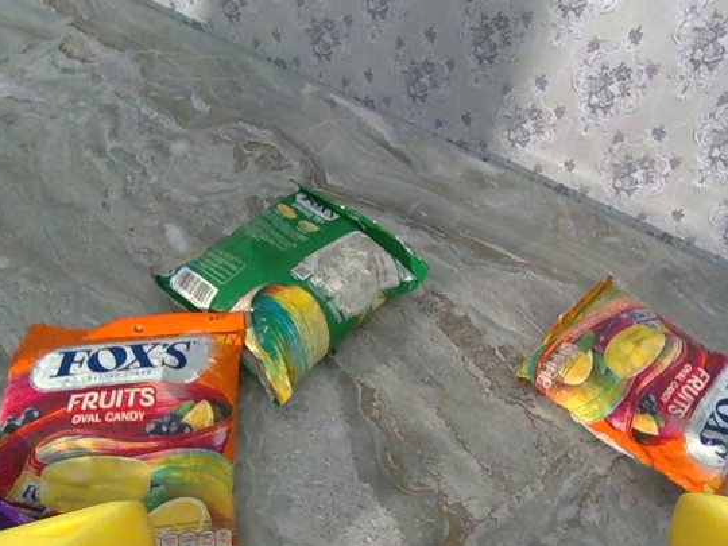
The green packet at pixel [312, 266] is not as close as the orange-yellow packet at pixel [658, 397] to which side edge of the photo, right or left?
Right
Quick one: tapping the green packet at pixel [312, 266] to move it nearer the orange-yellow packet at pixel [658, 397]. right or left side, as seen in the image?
Left
